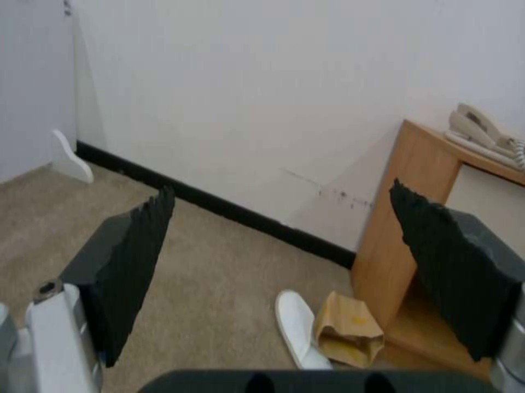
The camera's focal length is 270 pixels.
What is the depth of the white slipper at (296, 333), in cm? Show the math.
Real span: about 7.4 cm
Edge pixels: (284, 338), (311, 328)
Span in pixels = sqrt((311 - 284)^2 + (338 - 328)^2) = 29 px
Distance from the camera = focal length * real span / span in pixels = 270 * 7.4 / 29 = 68.9 cm
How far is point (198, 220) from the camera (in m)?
0.921
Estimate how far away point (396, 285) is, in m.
0.654
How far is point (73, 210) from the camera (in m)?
0.776
